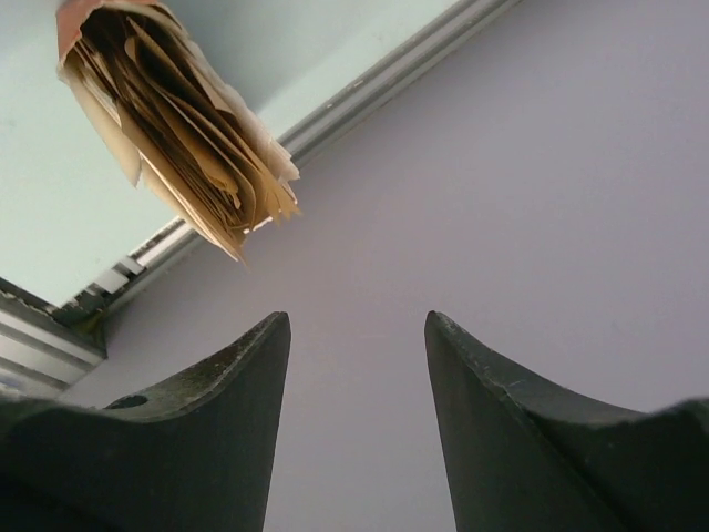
Depth reading at the point at [352, 368], in cm? Roughly is fine. Reply in plain English.
As far as I can tell, the point at [352, 368] is 32 cm from the camera.
Depth reading at the point at [61, 256], in cm? Roughly is fine. Reply in plain English.
As far as I can tell, the point at [61, 256] is 35 cm from the camera.
Depth reading at the point at [387, 252], in cm? Roughly is fine. Reply in plain English.
As far as I can tell, the point at [387, 252] is 36 cm from the camera.
Depth reading at the point at [129, 167], in cm? Roughly is fine. Reply in plain English.
As far as I can tell, the point at [129, 167] is 22 cm from the camera.
Depth reading at the point at [99, 176], in cm? Roughly is fine. Reply in plain English.
As far as I can tell, the point at [99, 176] is 33 cm from the camera.
Depth reading at the point at [59, 431], in cm? Roughly is fine. Reply in plain English.
As far as I can tell, the point at [59, 431] is 4 cm from the camera.
